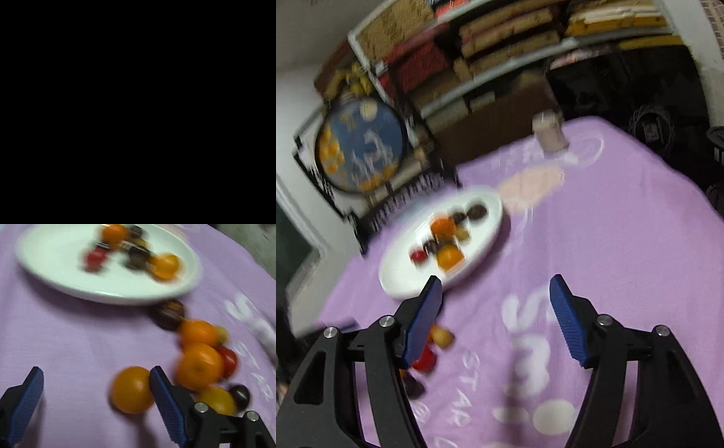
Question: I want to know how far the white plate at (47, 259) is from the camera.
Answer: approx. 8.9in

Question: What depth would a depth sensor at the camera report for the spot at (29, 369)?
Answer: approx. 5.6in

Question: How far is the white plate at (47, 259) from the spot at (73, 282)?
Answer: approx. 2.5in

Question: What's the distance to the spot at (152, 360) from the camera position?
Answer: approx. 7.0in

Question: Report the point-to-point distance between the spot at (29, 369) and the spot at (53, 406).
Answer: approx. 1.6in

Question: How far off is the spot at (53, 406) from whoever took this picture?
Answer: approx. 5.1in

